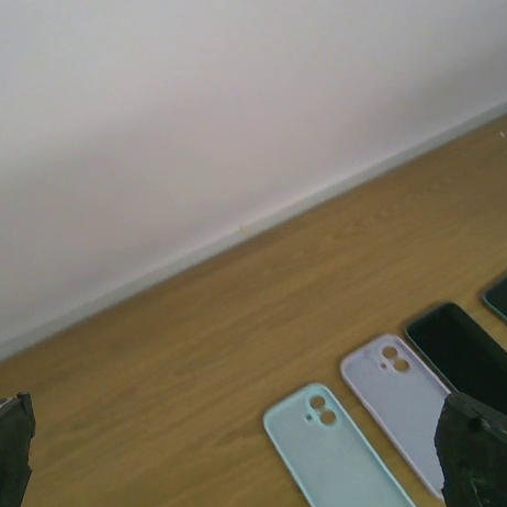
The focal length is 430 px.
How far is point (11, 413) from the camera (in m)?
0.088
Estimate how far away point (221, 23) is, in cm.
39.4
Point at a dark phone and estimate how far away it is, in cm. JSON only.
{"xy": [469, 361], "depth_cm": 43.3}
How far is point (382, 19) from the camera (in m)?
0.475
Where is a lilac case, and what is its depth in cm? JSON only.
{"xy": [403, 395], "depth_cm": 42.6}
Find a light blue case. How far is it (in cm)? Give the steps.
Location: (350, 488)
Edges: (305, 496), (371, 448)
Apparent size = √((371 − 305)² + (496 − 448)²) = 82 px
Real size ≈ 7.6 cm
Distance from the camera = focal length × real size ÷ apparent size = 430 × 7.6 ÷ 82 = 39.9 cm
